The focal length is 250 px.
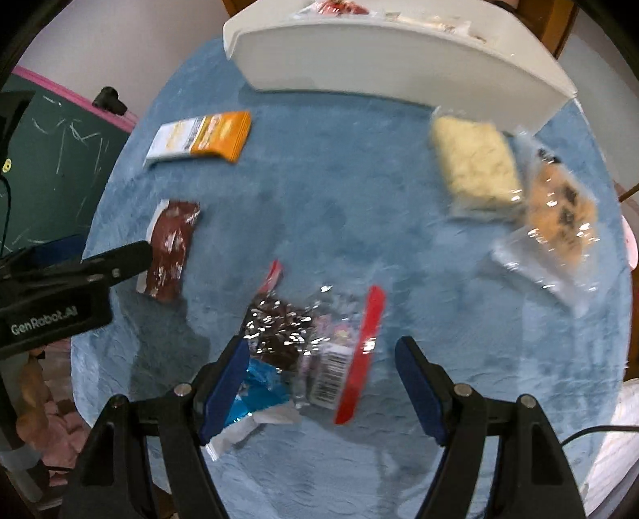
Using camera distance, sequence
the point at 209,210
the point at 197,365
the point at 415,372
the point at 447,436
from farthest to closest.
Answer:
the point at 209,210
the point at 197,365
the point at 415,372
the point at 447,436

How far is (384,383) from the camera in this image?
5.27 inches

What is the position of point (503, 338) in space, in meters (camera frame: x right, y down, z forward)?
(0.124, 0.051, 0.127)

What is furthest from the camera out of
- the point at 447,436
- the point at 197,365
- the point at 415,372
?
the point at 197,365

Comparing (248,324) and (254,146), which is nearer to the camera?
(248,324)

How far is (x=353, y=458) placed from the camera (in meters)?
0.123

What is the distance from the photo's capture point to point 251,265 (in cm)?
16.5

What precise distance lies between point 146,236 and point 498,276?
270mm

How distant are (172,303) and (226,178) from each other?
110 mm

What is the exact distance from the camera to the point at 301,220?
168 millimetres

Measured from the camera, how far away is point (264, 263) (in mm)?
164

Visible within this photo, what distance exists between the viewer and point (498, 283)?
13.6cm

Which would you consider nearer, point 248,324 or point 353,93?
point 248,324

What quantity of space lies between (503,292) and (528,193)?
0.235 feet

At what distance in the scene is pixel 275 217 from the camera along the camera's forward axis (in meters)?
0.171

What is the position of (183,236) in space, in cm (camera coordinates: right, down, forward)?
(-10.6, -1.9, 17.2)

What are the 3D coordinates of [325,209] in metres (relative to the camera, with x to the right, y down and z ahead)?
(0.004, -0.034, 0.167)

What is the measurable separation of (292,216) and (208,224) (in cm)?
6.9

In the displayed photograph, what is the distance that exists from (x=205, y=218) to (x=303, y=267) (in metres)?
0.092

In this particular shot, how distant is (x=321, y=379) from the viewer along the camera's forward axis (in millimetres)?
140

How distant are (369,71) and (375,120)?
4.6 cm

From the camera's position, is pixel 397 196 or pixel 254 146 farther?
pixel 254 146

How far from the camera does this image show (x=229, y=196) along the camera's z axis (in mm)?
183
